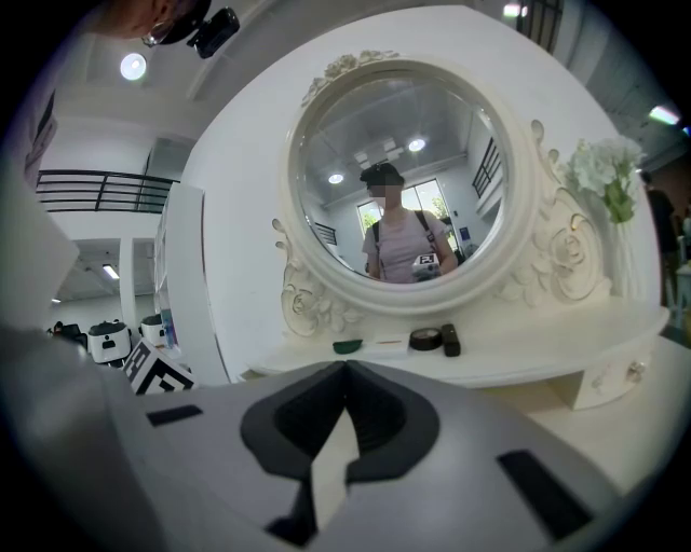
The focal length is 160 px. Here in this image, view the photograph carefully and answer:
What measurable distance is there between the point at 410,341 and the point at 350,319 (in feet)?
0.41

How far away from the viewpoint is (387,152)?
0.925ft

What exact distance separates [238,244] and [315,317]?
0.48 metres

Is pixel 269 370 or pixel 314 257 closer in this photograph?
pixel 269 370

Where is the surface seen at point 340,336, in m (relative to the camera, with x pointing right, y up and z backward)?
(-0.011, -0.127, -0.328)

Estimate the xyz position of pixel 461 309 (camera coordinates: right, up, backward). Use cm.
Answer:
(17.8, -5.2, -21.9)

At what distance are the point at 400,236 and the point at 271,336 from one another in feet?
1.58

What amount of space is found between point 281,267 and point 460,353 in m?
0.43

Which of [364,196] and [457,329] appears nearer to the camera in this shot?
[457,329]

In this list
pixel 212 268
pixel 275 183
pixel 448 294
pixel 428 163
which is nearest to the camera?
pixel 448 294

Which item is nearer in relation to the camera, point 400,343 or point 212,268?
point 400,343

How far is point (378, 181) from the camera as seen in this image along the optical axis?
293 millimetres

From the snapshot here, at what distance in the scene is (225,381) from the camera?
0.83 metres

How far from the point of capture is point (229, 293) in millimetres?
658

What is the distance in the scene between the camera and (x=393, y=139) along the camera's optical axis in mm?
273

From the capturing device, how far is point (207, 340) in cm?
81.5

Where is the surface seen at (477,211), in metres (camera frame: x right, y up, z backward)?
(0.213, 0.105, -0.212)

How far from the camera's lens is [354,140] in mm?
312

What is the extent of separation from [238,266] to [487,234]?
0.76 metres

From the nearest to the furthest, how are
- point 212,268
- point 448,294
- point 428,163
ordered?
point 448,294, point 428,163, point 212,268

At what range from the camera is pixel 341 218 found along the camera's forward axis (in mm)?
330

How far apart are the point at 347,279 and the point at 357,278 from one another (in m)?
0.02

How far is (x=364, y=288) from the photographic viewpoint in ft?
0.92
